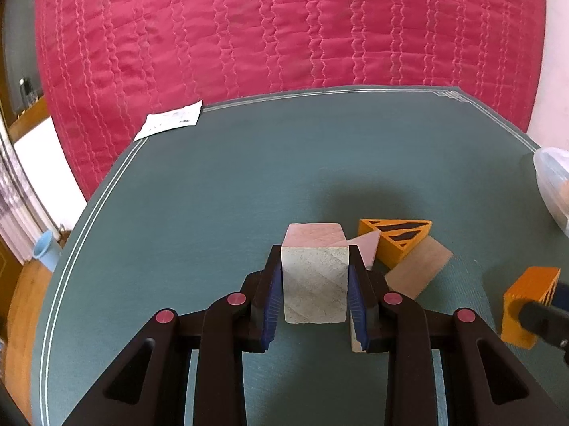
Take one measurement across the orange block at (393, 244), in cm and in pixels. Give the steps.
Physical span: about 3.6 cm
Edges: (393, 267), (395, 219)
Apparent span = sqrt((395 - 393)^2 + (267 - 219)^2) = 48 px
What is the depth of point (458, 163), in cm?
28.4
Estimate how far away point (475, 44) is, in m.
0.508
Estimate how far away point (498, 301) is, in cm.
14.1
